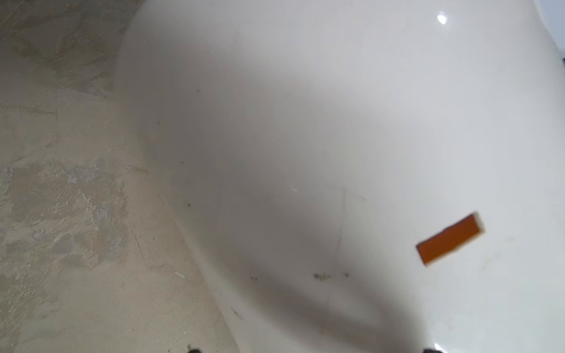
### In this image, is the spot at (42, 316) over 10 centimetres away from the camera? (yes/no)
Yes

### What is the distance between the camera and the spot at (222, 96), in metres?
0.099 metres

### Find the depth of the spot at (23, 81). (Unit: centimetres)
26.4 centimetres

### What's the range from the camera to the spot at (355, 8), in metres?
0.089 metres

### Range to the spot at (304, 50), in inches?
3.6 inches

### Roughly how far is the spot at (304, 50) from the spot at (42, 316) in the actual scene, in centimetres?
27.1 centimetres

